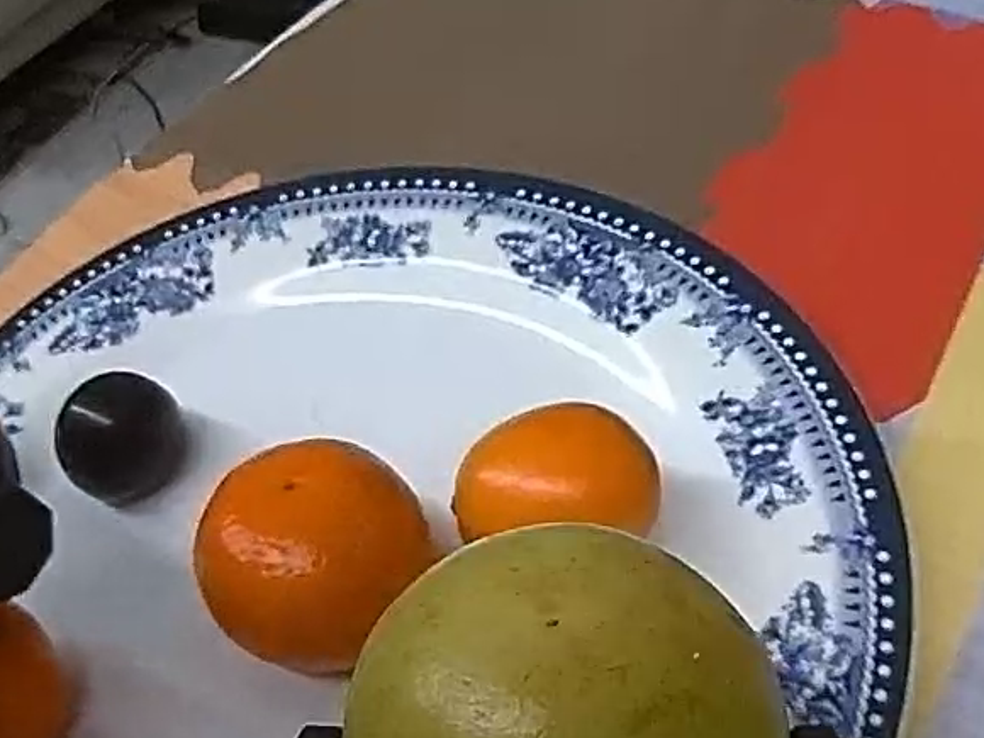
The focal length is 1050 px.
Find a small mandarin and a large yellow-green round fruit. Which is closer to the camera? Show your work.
Small mandarin: at (564, 460), depth: about 17.0 cm
Large yellow-green round fruit: at (564, 721), depth: about 9.2 cm
Depths: 9.2 < 17.0
Answer: large yellow-green round fruit
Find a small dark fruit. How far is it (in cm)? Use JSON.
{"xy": [121, 445], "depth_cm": 19.3}
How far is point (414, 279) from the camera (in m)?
0.232
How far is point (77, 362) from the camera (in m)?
0.224
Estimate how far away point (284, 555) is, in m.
0.158
